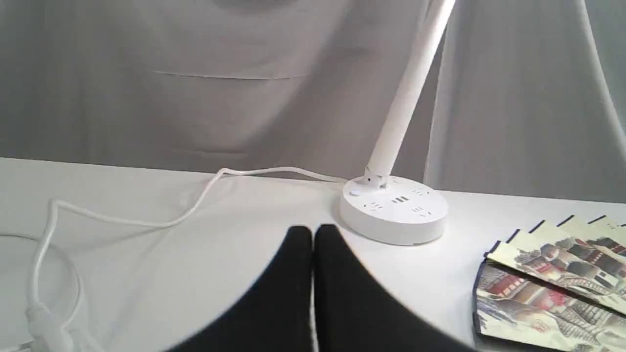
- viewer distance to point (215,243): 52.0 cm
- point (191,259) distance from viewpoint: 48.8 cm
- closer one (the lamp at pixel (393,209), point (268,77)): the lamp at pixel (393,209)
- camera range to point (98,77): 144.5 cm
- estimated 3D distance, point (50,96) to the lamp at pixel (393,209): 133.3 cm
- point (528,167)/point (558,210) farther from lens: point (528,167)
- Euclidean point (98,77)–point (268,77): 55.4 cm
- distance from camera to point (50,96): 145.9 cm
